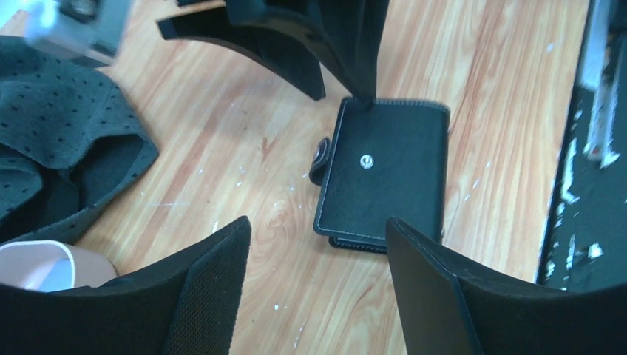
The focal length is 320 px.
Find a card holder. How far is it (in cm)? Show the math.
Pixel: (377, 171)
Edge pixels: (310, 171), (445, 179)
Size in the image = √((445 − 310)² + (179 − 171)²) = 135 px
True size ≈ 8.7 cm
Depth = focal length × true size ÷ size in the image = 320 × 8.7 ÷ 135 = 20.6 cm
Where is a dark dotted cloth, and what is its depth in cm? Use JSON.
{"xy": [79, 149], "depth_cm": 28.4}
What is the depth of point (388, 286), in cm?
19.9
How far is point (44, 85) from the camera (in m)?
0.315
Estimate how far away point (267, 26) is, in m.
0.139
